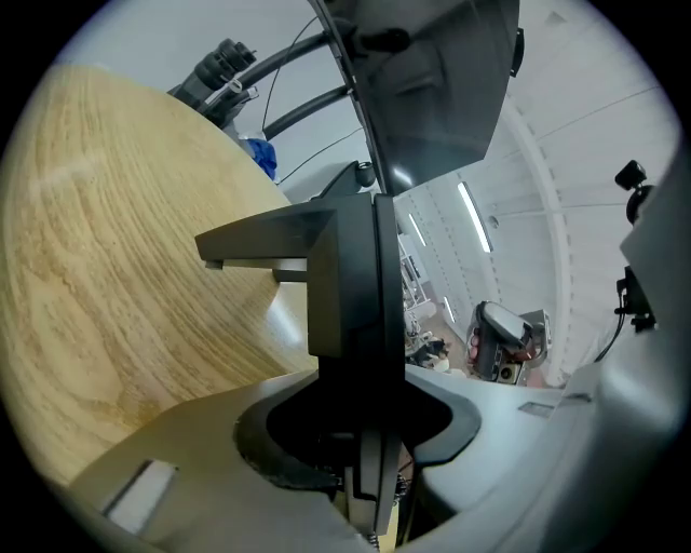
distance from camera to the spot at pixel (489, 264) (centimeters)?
That's 240.7 cm.

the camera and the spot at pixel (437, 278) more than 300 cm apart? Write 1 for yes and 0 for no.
1

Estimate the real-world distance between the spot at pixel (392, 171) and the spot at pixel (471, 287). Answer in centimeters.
I'd say 412.9 cm.

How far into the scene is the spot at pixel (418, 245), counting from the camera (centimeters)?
Somewhere near 482.1 cm.

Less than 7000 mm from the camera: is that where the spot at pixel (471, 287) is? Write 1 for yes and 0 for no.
1

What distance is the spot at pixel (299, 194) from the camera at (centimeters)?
Roughly 160.9 cm from the viewpoint.

